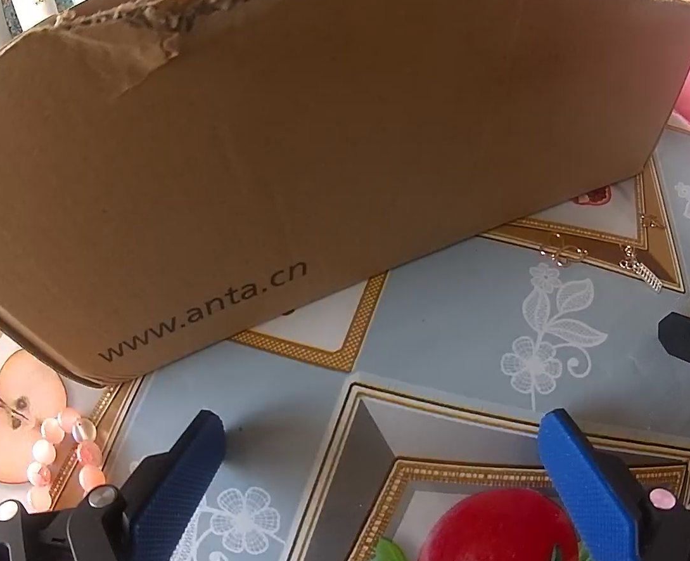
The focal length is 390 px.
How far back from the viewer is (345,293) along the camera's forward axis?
0.14 meters

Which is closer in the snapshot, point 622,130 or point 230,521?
point 230,521

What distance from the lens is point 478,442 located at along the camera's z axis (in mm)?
106

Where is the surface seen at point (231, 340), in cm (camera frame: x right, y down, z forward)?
(-4.1, 2.1, 13.4)

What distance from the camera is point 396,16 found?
6.9 cm

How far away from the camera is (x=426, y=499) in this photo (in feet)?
0.32

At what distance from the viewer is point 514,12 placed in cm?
7.5

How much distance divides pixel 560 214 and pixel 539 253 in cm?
3.1

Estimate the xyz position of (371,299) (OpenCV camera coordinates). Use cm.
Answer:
(1.0, 0.7, 14.0)

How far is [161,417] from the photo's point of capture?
11.9 centimetres

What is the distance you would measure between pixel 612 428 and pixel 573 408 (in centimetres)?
1.7

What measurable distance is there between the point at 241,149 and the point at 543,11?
0.09 m

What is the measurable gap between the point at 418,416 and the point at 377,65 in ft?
0.32

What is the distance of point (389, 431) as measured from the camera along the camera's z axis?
11.1cm

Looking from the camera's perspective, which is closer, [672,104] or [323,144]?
[323,144]

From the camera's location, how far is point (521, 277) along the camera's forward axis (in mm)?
140

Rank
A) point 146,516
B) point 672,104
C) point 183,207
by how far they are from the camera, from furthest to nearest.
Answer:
point 672,104
point 183,207
point 146,516

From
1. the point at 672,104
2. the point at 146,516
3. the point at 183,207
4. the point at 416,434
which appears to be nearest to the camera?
the point at 146,516

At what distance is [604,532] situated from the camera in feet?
0.18

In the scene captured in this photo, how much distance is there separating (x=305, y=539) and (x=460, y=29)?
140mm

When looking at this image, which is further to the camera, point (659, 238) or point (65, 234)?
point (659, 238)

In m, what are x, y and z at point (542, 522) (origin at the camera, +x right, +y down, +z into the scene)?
(0.057, 0.070, 0.087)

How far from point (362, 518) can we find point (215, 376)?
0.222ft
